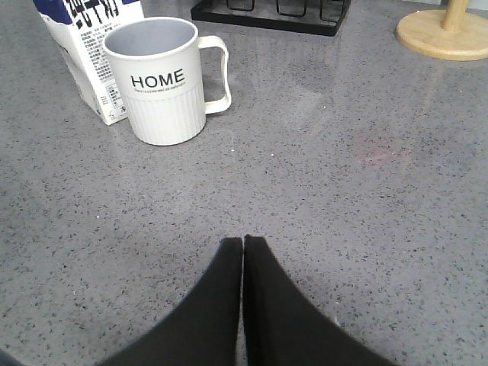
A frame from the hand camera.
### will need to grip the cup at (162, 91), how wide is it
roughly 11.0 cm

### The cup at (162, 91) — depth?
roughly 33.7 cm

